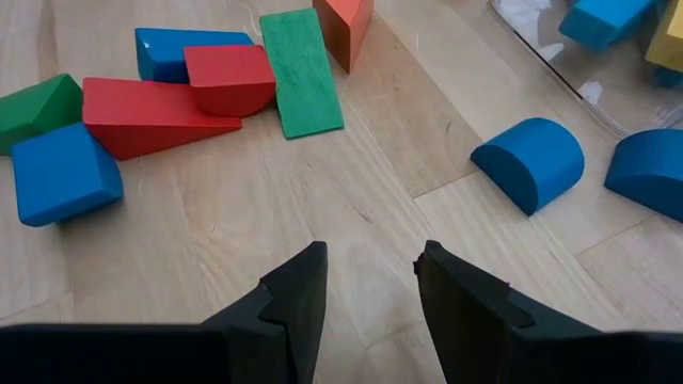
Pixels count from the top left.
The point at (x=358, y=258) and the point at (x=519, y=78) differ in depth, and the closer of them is the point at (x=358, y=258).
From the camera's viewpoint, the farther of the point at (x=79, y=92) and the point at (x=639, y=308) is the point at (x=79, y=92).
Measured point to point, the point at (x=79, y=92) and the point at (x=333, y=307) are 6.0 inches apart.
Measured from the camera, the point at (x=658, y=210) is 6.0 inches away.
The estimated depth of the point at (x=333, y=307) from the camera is 5.2 inches.
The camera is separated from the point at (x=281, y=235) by 5.8 inches.
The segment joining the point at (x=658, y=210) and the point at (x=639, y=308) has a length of 1.9 inches.
